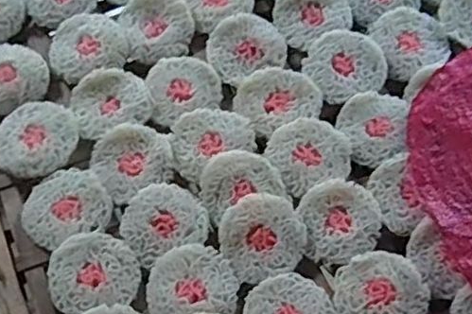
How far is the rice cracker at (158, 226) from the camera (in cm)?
56.5
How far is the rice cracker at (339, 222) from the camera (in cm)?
55.9
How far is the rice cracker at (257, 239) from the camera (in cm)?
55.3
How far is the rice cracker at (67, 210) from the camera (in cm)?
57.1
